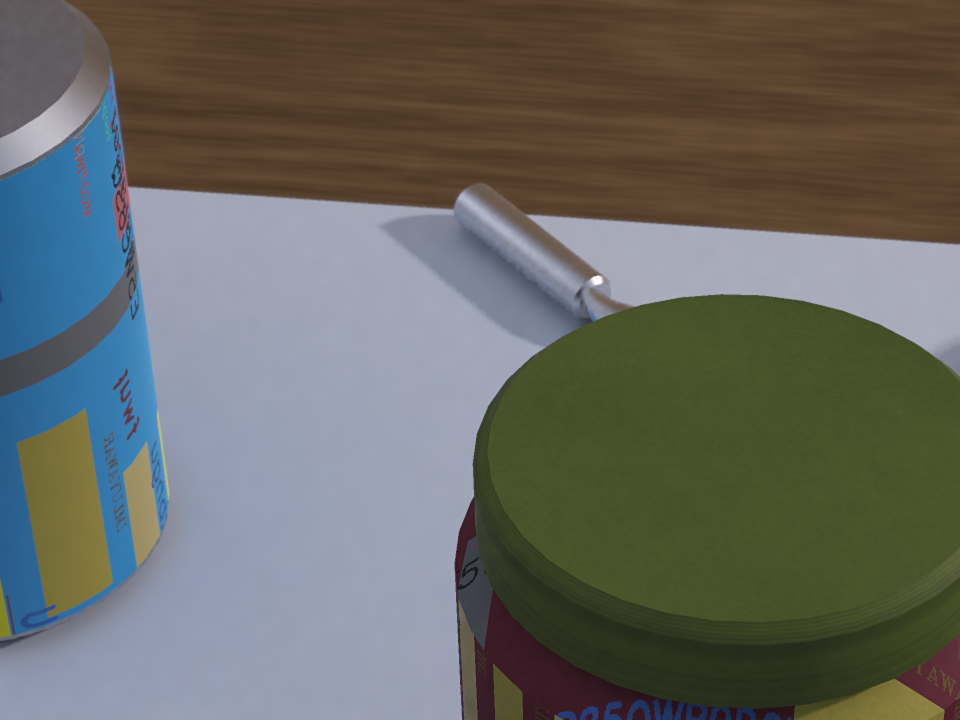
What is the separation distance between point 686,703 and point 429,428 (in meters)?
0.225

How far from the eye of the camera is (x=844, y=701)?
1.112 ft

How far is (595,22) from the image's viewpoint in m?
0.834

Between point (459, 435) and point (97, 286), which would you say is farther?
point (459, 435)

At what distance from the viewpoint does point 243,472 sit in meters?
0.550

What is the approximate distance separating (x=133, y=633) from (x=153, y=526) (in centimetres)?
2.2

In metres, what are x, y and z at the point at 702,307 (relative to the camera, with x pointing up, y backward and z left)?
(0.007, -0.378, -0.031)

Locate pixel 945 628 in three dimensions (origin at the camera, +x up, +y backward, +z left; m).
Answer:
(-0.034, -0.340, -0.059)

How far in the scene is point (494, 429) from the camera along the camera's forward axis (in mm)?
359

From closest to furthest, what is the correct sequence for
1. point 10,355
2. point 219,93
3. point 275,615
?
point 10,355 → point 275,615 → point 219,93

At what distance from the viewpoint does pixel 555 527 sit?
343 millimetres

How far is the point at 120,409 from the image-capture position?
19.63 inches

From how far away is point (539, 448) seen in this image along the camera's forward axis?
1.165ft

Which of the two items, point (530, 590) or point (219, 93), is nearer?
point (530, 590)

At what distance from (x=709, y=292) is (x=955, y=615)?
0.257 meters

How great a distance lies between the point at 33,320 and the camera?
18.47 inches

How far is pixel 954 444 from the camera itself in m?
0.353

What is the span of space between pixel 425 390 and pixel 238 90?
32.4 centimetres

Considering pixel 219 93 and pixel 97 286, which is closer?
pixel 97 286

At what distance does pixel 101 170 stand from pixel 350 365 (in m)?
0.118

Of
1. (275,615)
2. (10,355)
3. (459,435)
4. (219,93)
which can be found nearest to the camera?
(10,355)

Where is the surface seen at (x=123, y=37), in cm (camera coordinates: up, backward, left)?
(10.4, -86.6, 11.5)

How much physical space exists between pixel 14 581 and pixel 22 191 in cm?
8.4
